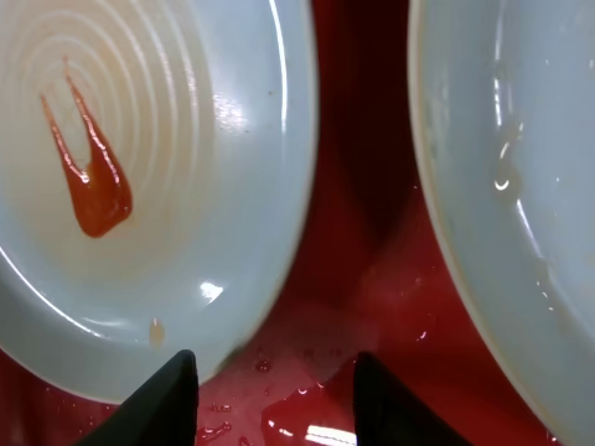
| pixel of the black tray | no black tray in view |
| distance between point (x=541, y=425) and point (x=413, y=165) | 65 mm |
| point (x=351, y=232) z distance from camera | 105 mm |
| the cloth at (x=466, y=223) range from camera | not in this picture |
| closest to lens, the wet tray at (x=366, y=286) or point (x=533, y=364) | point (x=533, y=364) |
